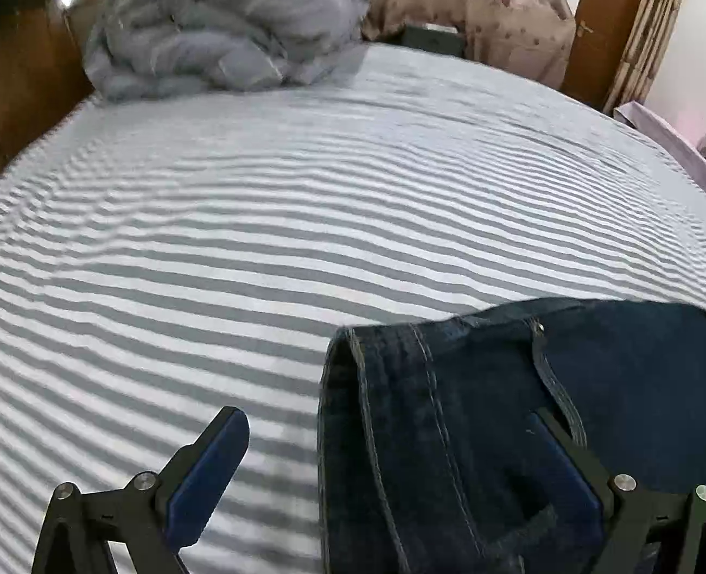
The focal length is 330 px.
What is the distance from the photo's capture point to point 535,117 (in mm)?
488

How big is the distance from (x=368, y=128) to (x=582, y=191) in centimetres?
26.3

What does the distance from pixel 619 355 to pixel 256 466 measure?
0.719 feet

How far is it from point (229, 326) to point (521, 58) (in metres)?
3.33

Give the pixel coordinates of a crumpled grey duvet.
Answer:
(220,27)

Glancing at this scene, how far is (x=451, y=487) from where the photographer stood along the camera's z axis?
112 mm

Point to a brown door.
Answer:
[605, 22]

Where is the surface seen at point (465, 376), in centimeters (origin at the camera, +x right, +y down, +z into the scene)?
(5.3, 4.2, 14.7)

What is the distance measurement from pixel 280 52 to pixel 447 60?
0.57 meters

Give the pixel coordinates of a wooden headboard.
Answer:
(3,103)

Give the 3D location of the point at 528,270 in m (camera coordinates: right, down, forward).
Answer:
(0.124, -0.013, 0.213)

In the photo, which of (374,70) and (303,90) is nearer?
(303,90)

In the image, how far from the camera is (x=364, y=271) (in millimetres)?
200

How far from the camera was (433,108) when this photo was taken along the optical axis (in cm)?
40.9

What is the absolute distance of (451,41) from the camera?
209.8 centimetres

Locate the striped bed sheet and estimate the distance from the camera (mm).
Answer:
(220, 228), 216 mm

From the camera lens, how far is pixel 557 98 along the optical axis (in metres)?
0.71

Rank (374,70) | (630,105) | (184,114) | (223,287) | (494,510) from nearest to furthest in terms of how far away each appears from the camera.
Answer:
(494,510)
(223,287)
(184,114)
(374,70)
(630,105)

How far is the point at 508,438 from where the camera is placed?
127 millimetres

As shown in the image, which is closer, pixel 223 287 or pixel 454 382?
pixel 454 382

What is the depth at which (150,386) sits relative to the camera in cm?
14.1
